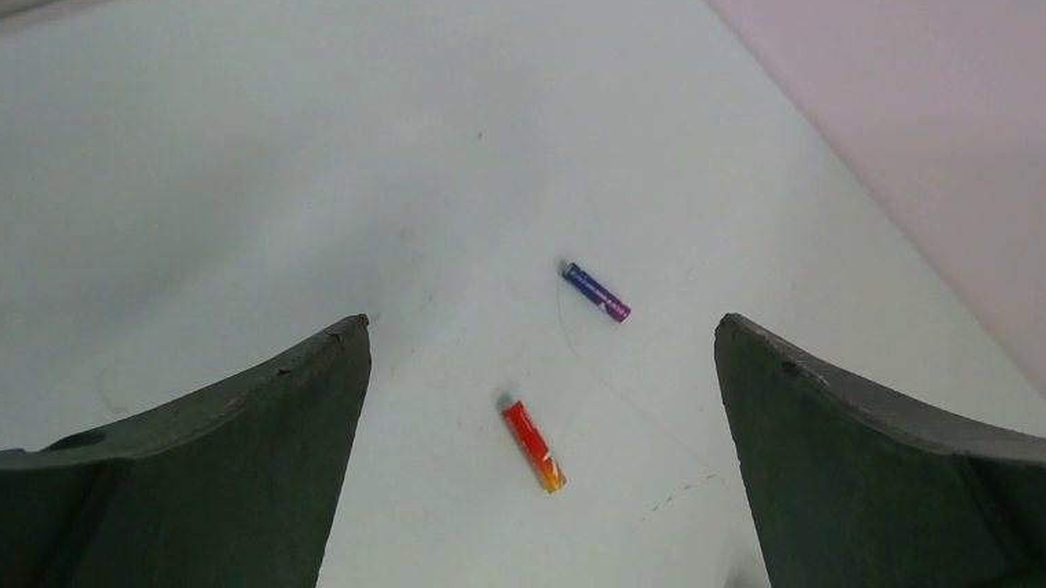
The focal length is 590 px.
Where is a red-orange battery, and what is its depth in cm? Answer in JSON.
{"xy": [516, 416], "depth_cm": 27.0}
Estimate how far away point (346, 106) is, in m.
0.293
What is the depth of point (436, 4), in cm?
35.8
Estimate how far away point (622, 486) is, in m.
0.295
